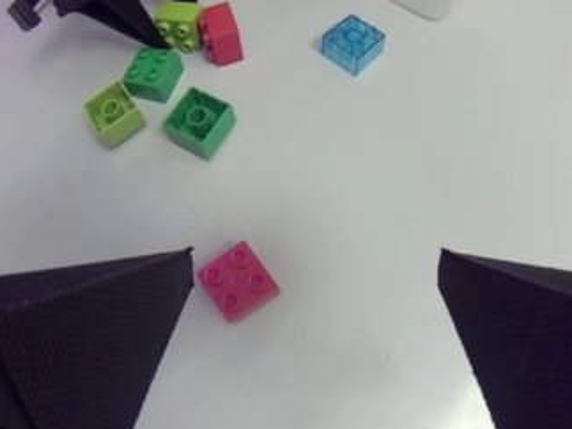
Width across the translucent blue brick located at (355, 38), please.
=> 0.035 metres
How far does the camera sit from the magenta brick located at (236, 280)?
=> 0.193 metres
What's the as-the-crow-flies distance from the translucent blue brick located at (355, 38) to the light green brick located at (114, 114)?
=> 0.168 metres
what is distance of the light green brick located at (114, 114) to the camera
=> 0.233 metres
